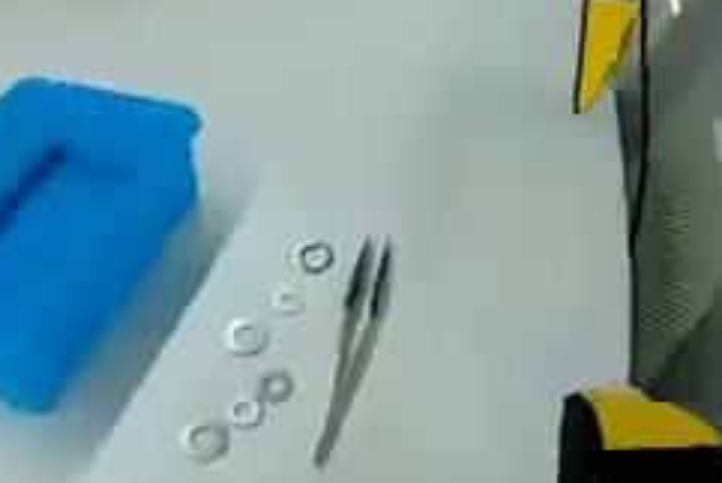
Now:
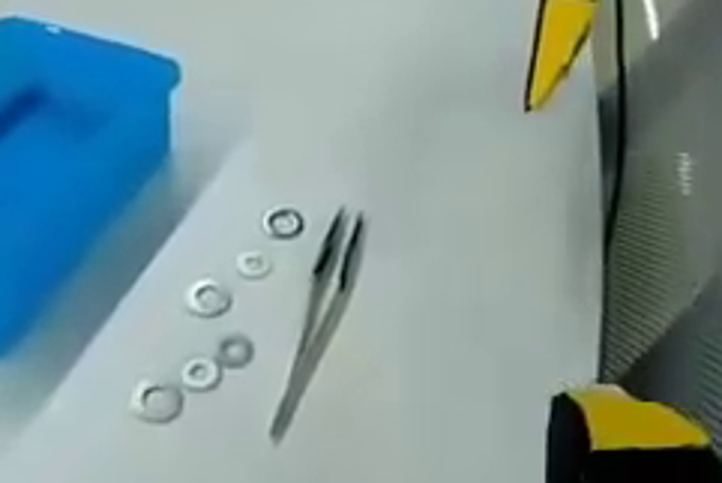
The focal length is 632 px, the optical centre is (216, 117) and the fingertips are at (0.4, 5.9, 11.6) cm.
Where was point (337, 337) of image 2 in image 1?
[371, 365]
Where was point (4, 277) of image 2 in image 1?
[47, 332]
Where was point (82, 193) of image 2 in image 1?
[114, 249]
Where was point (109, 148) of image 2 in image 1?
[137, 200]
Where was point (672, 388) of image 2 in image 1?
[708, 377]
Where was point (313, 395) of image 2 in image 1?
[352, 423]
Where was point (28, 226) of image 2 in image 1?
[64, 286]
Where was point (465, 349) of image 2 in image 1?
[498, 364]
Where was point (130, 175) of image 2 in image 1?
[160, 224]
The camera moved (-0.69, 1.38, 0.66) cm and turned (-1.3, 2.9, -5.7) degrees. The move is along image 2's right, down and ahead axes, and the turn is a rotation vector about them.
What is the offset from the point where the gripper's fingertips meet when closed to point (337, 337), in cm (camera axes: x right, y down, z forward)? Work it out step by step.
Match in image 1: (371, 365)
Lens distortion: too large to triangulate
Estimated depth ≈ 25.1 cm
Right of the camera ≈ 5.1 cm
Down from the camera ≈ 9.2 cm
From the fingertips = (right, down, depth) - fingertips = (5.1, 9.2, 25.1) - (0.4, 5.9, 11.6) = (4.7, 3.3, 13.5) cm
Would the fingertips close on that exact spot? no
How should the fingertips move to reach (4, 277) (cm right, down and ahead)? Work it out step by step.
Match in image 1: (47, 332)
Lens distortion: too large to triangulate
Estimated depth ≈ 22.8 cm
Right of the camera ≈ -8.1 cm
Down from the camera ≈ 6.1 cm
From the fingertips = (right, down, depth) - fingertips = (-8.1, 6.1, 22.8) - (0.4, 5.9, 11.6) = (-8.5, 0.2, 11.2) cm
Would the fingertips close on that exact spot? no
